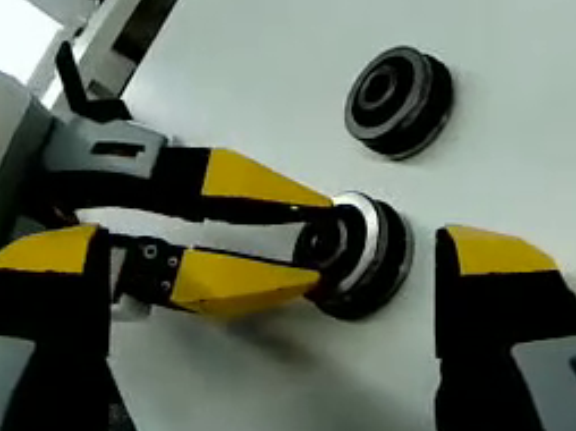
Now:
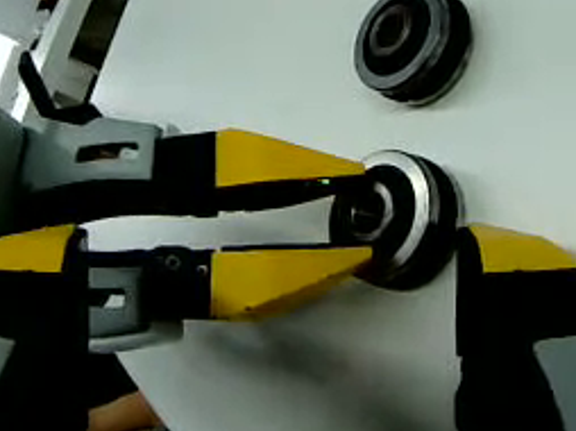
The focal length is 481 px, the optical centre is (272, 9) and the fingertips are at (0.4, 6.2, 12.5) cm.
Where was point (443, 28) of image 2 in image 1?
[423, 92]
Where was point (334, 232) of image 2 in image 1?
[296, 254]
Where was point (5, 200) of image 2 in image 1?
[23, 172]
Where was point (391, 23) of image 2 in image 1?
[379, 82]
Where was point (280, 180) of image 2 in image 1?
[255, 199]
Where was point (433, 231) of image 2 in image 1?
[377, 269]
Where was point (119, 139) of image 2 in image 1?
[130, 141]
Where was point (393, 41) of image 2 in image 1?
[377, 98]
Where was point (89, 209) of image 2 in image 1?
[95, 196]
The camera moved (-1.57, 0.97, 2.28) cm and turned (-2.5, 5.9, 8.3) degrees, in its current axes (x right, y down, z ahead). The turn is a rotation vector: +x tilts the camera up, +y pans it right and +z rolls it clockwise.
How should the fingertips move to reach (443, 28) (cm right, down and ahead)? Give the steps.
In image 1: (423, 92)
Lens distortion: small
With the camera's turn undone = (423, 92) rotated by (2.5, -5.9, -8.3) degrees = (378, 50)
Disparity in x = 378 - 443 = -65 px
Pixels from centre = 378 - 272 = 106 px
Depth = (focal length * move right - pixels from centre * move ahead) / disparity = (481 * (-1.57) - 106 * 2.28) / (-65) = (-755.17 - 241.68) / (-65) = -996.85 / (-65) = 15.3 cm
Right of the camera ~ 5.7 cm
Down from the camera ~ 0.6 cm
Offset = (right, down, depth) - fingertips = (5.7, 0.6, 15.3) - (0.4, 6.2, 12.5) = (5.3, -5.6, 2.8) cm
Between the fingers? no
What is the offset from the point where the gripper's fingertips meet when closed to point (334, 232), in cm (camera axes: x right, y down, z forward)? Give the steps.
In image 1: (296, 254)
Lens distortion: large, but it mostly cancels out here
With the camera's turn undone = (296, 254) rotated by (2.5, -5.9, -8.3) degrees = (279, 225)
Disparity in x = 279 - 334 = -55 px
Pixels from centre = 279 - 272 = 7 px
Depth = (focal length * move right - pixels from centre * move ahead) / disparity = (481 * (-1.57) - 7 * 2.28) / (-55) = (-755.17 - 15.96) / (-55) = -771.13 / (-55) = 14.0 cm
Right of the camera ~ 2.0 cm
Down from the camera ~ 7.1 cm
Offset = (right, down, depth) - fingertips = (2.0, 7.1, 14.0) - (0.4, 6.2, 12.5) = (1.6, 0.9, 1.5) cm
Between the fingers? maybe
